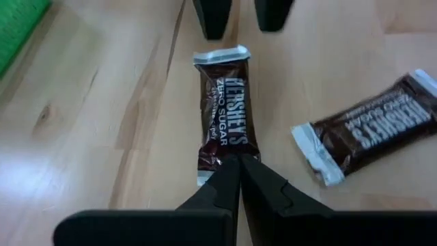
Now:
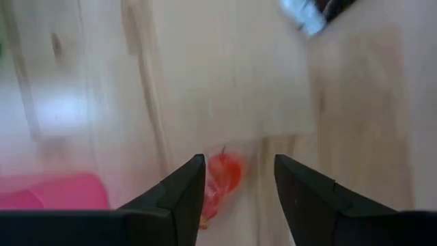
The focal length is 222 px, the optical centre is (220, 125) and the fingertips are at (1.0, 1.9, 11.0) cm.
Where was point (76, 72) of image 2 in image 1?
[49, 145]
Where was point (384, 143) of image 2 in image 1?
out of view
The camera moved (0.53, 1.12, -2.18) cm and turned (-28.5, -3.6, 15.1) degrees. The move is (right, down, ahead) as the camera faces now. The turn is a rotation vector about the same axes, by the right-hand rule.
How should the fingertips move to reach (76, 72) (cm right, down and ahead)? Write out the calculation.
Same point in image 1: (49, 145)
Lens distortion: small
Without the rotation = (49, 145) rotated by (28.5, 3.6, -15.1) degrees = (62, 76)
Disparity in x = 62 - 76 = -14 px
Pixels from centre = 62 - 220 = -158 px
Depth = (focal length * move right - pixels from centre * move ahead) / disparity = (222 * 0.53 - (-158) * (-2.18)) / (-14) = (117.66 - 344.44) / (-14) = -226.78 / (-14) = 16.2 cm
Right of the camera ~ -10.7 cm
Down from the camera ~ -3.9 cm
From the fingertips = (right, down, depth) - fingertips = (-10.7, -3.9, 16.2) - (1.0, 1.9, 11.0) = (-11.7, -5.8, 5.2) cm
Is that point where the fingertips would close? no
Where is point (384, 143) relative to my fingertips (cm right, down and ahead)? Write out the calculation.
Same point in image 1: out of view, so can't triangulate
Depth ~ 11.5 cm
Right of the camera = (x - centre x) * depth / focal length = (384 - 220) * 11.5 / 222 = 8.5 cm
Down from the camera = (y - centre y) * depth / focal length = (143 - 125) * 11.5 / 222 = 0.9 cm
From the fingertips = (right, down, depth) - fingertips = (8.5, 0.9, 11.5) - (1.0, 1.9, 11.0) = (7.5, -1.0, 0.5) cm
Is that point where the fingertips would close? no
